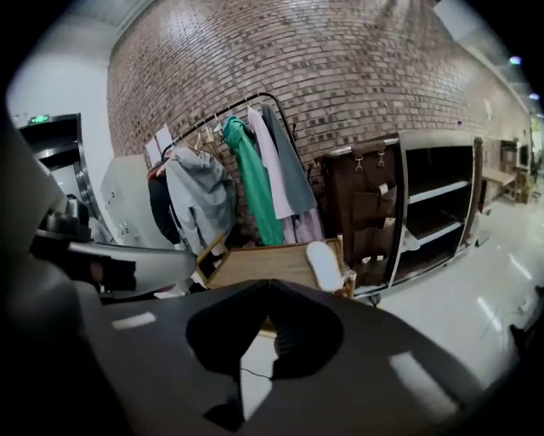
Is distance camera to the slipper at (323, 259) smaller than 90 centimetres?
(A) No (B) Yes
(B)
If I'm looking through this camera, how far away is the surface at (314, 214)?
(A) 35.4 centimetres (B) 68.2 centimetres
(B)
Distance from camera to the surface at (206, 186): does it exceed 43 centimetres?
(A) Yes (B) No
(A)
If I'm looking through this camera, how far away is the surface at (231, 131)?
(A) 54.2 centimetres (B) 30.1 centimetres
(A)
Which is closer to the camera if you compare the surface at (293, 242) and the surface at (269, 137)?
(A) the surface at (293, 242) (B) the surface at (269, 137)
(B)
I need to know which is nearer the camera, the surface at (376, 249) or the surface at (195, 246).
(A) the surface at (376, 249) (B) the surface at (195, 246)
(A)
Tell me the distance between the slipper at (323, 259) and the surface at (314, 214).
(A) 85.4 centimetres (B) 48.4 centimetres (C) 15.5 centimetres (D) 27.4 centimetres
(D)
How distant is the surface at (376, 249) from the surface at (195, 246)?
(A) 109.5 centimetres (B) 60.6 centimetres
(A)
